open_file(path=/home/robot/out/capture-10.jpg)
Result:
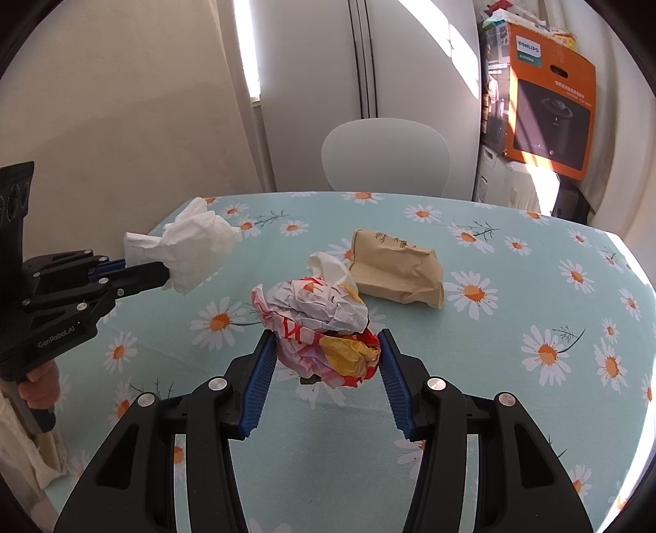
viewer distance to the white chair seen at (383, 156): 0.683 m.
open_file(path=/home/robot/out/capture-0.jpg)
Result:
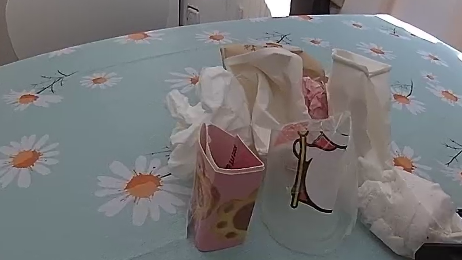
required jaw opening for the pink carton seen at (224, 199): 0.032 m.
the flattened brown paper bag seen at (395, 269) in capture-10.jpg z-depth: 0.200 m.
